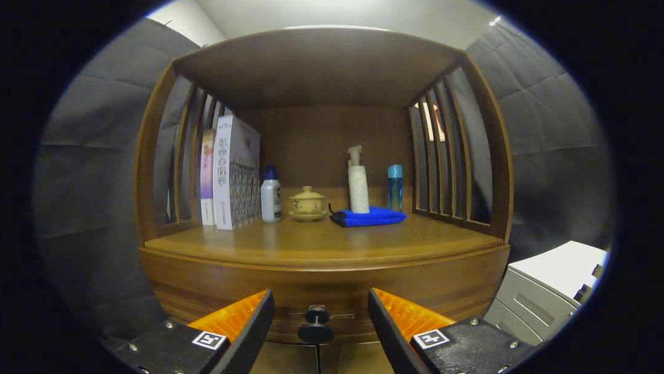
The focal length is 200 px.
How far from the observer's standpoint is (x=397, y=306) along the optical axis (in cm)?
10.7

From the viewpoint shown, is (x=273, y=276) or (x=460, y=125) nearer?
(x=273, y=276)

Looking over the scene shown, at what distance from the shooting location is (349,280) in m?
0.18

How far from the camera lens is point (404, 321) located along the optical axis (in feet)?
0.28

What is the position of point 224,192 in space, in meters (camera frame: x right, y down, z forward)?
(-0.190, 0.007, 0.320)

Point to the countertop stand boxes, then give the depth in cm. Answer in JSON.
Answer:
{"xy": [235, 172], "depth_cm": 35.0}

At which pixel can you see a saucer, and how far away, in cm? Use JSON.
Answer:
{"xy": [307, 218], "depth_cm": 41.4}

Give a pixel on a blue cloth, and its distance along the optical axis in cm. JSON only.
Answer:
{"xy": [368, 216], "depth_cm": 37.8}

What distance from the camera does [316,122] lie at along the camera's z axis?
21.76 inches

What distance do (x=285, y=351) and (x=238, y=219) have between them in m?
0.28

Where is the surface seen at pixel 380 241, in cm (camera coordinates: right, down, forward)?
(6.8, 8.5, 26.2)

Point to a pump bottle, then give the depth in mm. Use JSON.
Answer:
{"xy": [357, 181], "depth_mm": 464}

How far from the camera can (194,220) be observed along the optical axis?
33.1cm

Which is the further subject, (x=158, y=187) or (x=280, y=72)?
(x=280, y=72)

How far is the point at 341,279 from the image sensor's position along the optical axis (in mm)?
182

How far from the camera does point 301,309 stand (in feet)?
0.58

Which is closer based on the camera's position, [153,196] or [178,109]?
[153,196]

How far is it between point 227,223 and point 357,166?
1.040ft

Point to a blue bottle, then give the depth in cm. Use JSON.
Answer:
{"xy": [395, 187], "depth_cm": 46.0}

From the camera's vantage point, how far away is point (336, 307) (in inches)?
6.99

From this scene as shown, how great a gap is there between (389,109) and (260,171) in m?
0.44

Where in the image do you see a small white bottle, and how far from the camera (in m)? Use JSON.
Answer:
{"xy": [271, 195], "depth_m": 0.397}

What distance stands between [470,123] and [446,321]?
15.00 inches
